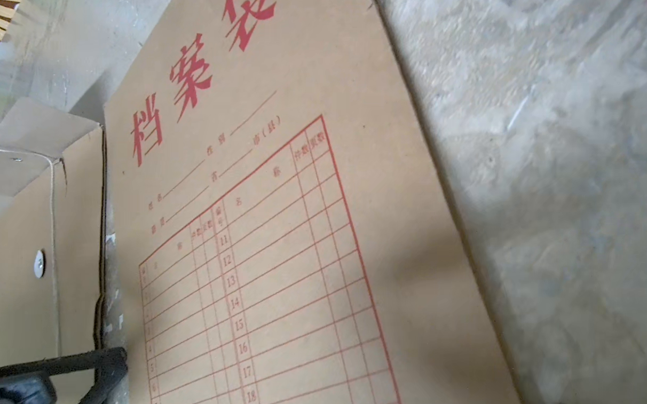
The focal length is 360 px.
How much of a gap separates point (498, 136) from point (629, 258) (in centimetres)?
4.6

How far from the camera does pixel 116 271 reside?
28.2 centimetres

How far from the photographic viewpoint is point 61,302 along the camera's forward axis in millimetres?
336

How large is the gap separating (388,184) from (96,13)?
13.50 inches

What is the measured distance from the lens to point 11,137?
354mm

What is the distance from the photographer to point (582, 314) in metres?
0.083

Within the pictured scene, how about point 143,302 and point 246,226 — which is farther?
point 143,302

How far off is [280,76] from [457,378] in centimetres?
14.1

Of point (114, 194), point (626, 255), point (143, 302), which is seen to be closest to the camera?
point (626, 255)

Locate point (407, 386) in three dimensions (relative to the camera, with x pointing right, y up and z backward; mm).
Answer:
(28, -57, -113)

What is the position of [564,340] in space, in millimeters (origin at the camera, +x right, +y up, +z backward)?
(64, -34, -85)

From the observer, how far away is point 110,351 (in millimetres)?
250

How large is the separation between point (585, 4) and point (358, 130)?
80 millimetres

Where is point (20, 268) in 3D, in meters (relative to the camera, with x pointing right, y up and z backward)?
(-0.307, -0.066, -0.426)

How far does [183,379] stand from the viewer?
20.5 centimetres

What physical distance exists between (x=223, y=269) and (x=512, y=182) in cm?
14.3

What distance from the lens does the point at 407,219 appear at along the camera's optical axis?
0.121 m

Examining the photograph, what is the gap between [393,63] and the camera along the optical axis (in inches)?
5.20

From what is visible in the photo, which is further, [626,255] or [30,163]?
[30,163]

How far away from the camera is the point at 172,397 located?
0.691 ft

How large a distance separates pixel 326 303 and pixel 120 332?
0.631 ft

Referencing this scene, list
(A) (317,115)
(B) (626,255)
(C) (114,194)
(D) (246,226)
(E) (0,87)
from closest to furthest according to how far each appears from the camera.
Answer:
(B) (626,255), (A) (317,115), (D) (246,226), (C) (114,194), (E) (0,87)

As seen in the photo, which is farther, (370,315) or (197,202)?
(197,202)
